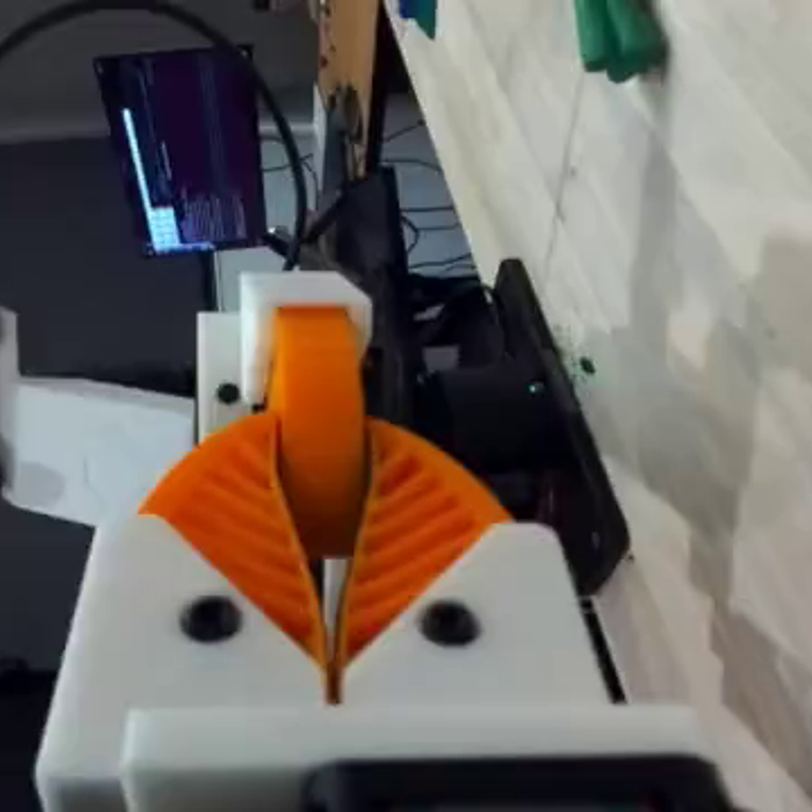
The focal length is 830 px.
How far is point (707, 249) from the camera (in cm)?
31.2
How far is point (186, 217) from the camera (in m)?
2.492
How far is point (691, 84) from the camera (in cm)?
31.3
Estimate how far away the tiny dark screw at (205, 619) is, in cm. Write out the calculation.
True size ≈ 1.0 cm
Opposite edges: (181, 619), (240, 619)
Size in the image = 240 - 181 = 59 px
Depth = focal length × true size / size in the image = 830 × 1.0 / 59 = 14.1 cm
